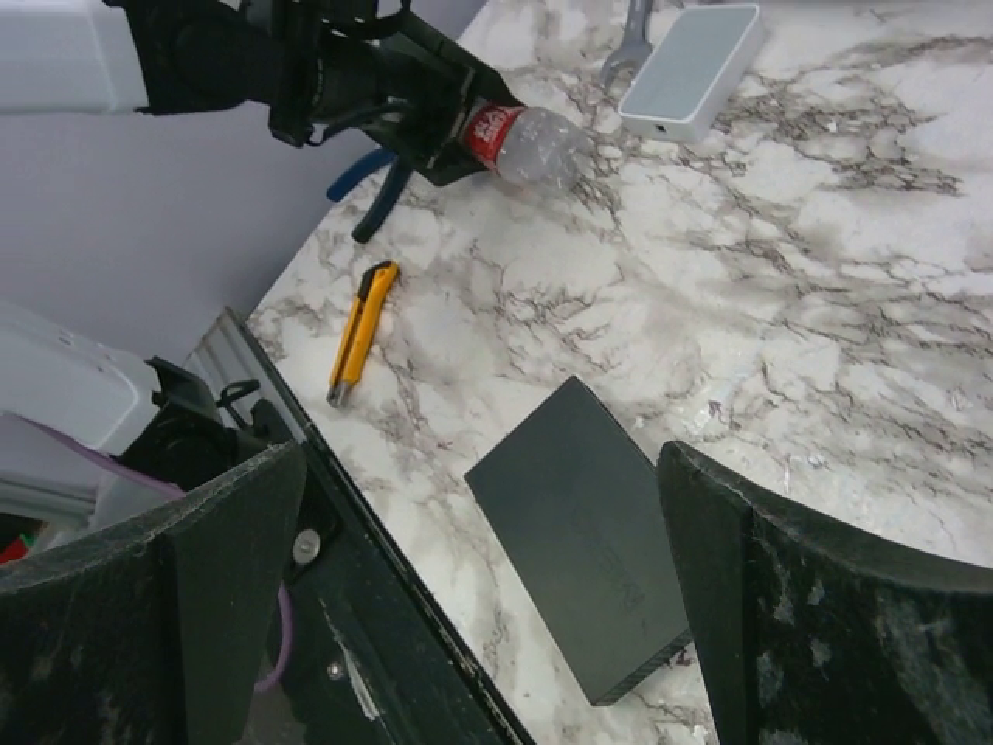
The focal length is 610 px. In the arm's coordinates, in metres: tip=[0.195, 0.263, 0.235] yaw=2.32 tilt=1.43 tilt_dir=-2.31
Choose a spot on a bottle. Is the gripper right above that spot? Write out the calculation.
Bottle: at (532, 146)
Where the gripper would land: (725, 598)
Error right in the image ≈ -0.066 m
Error up in the image ≈ 0.330 m
Image right, in the arm's axes = (cos(yaw), sin(yaw)) = (cos(2.32), sin(2.32)) = (-0.681, 0.732)
Image up, in the arm's axes = (-sin(yaw), cos(yaw)) = (-0.732, -0.681)
Move = error right × image right + error up × image up = -0.066 × (-0.681, 0.732) + 0.330 × (-0.732, -0.681) = (-0.197, -0.273) m
Target = tip + move = (0.195, 0.263) + (-0.197, -0.273) = (-0.002, -0.010) m
Distance to move = √((-0.197)² + (-0.273)²) = 0.337 m
Lined up (within 0.02 m)? 0.337 ≥ 0.02, so no
